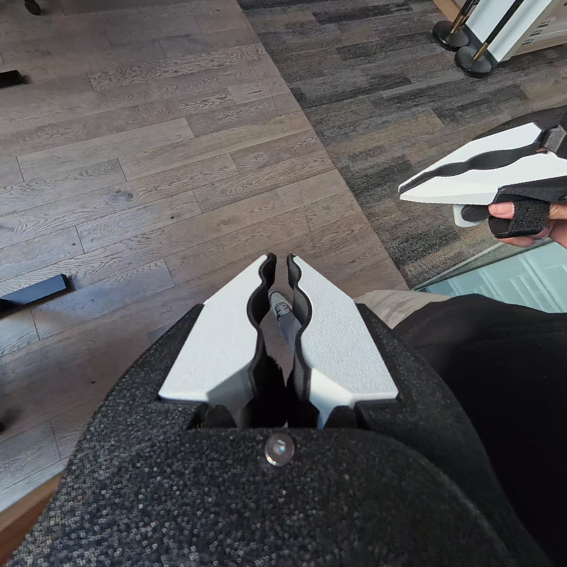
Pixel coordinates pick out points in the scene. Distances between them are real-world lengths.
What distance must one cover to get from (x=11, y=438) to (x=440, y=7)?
425.0 cm

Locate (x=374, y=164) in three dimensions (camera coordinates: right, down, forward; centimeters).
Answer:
(60.7, -79.5, 159.1)

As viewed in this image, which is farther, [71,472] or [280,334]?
[280,334]

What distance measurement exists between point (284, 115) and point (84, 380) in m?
1.858

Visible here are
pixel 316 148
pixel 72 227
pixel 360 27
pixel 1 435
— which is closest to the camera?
pixel 1 435

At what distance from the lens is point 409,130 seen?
1.723m

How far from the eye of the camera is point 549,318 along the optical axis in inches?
8.82

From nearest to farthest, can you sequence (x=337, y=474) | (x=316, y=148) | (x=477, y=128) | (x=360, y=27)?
1. (x=337, y=474)
2. (x=316, y=148)
3. (x=477, y=128)
4. (x=360, y=27)

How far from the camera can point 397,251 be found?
1.435 metres

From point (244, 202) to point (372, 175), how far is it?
86.9 centimetres

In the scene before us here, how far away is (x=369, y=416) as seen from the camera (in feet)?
0.195

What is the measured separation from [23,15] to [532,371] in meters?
2.843

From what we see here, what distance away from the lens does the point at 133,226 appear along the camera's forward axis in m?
1.240

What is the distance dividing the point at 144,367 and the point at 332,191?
156.6 cm

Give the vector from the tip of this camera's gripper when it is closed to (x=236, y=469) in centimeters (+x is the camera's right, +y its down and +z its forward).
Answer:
(-0.9, 5.1, -10.6)

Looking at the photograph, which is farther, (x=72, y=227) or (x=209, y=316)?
(x=72, y=227)

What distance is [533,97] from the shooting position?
2.037 metres

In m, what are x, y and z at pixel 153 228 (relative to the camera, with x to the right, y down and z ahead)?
(-0.683, -0.288, 1.252)

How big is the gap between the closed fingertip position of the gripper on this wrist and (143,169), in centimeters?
155.1

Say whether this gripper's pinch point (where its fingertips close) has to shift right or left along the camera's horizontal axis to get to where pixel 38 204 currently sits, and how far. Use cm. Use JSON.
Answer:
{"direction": "left", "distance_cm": 123.6}

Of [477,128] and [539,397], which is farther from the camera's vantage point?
[477,128]

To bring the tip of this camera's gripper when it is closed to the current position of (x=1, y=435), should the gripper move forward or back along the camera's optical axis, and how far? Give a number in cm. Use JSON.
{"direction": "forward", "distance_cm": 79.2}

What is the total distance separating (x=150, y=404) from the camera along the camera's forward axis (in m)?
0.062

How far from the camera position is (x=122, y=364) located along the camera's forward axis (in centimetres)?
106.8

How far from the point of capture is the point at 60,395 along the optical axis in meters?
1.006

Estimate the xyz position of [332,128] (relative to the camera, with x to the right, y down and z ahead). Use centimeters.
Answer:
(33.3, -105.4, 161.9)

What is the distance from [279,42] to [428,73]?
1219 mm
